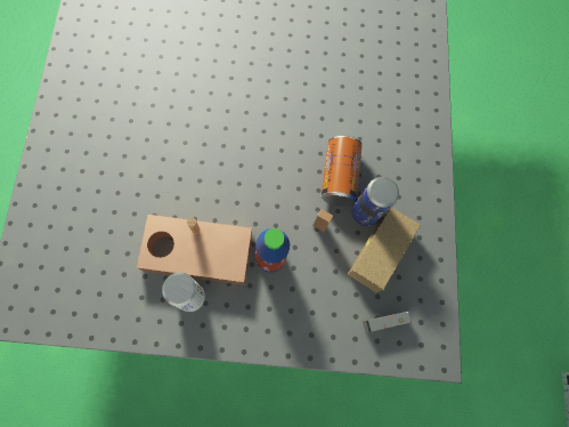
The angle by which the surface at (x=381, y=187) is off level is 0°.
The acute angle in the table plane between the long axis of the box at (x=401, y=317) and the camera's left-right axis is 13°.
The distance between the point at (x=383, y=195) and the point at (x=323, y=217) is 11.3 centimetres.
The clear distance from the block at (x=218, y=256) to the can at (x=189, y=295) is 0.8 centimetres.
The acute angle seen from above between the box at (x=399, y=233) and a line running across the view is 58°.
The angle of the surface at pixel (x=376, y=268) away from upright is 90°.
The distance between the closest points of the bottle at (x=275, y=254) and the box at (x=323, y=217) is 7.4 centimetres.
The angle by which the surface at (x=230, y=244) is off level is 0°.
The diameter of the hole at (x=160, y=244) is 4.9 centimetres.
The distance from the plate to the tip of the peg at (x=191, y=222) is 5.7 centimetres.
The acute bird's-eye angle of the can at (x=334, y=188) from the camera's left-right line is 82°.
